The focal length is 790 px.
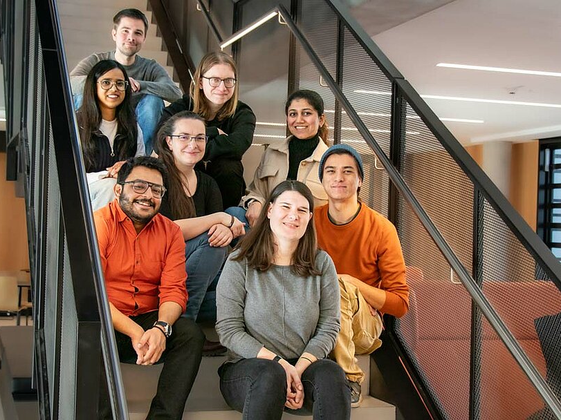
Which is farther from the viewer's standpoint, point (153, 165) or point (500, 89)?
point (500, 89)

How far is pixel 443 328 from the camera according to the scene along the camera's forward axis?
3.07m

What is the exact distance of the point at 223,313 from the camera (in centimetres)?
297

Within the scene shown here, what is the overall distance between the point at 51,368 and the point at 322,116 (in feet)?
6.46

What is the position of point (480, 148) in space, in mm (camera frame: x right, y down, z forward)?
(3904, -1195, 15492)

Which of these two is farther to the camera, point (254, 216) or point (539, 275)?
point (254, 216)

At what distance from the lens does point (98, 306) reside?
1962mm

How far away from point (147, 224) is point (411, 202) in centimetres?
105

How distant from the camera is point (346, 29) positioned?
13.0 feet

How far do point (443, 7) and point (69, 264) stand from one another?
191 inches

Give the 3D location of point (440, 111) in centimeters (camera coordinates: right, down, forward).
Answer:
(239, -148, 1188)

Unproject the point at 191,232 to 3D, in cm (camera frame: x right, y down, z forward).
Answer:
(-38, 10, 339)

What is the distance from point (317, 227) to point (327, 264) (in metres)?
0.46

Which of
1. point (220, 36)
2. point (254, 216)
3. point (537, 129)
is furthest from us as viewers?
point (537, 129)

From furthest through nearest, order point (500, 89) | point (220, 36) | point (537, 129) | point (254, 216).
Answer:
point (537, 129)
point (500, 89)
point (220, 36)
point (254, 216)

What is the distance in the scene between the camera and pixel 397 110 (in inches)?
136

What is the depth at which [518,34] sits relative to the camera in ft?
23.2

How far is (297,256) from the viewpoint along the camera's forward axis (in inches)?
120

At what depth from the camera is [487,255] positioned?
2.81 metres

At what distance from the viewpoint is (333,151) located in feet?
11.4

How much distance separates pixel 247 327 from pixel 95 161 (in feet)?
4.66

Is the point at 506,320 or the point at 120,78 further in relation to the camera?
the point at 120,78

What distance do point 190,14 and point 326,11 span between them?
2.71 metres
